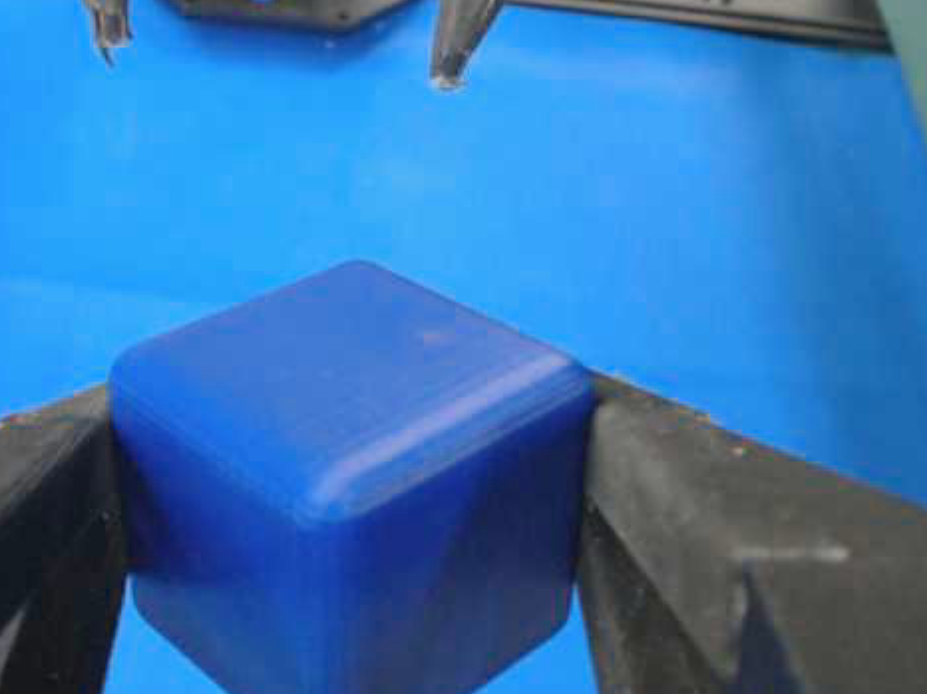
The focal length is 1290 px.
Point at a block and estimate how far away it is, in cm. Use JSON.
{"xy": [351, 494], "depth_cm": 11.8}
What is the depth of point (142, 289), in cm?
55.1
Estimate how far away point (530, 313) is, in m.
0.576
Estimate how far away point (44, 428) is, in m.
0.128
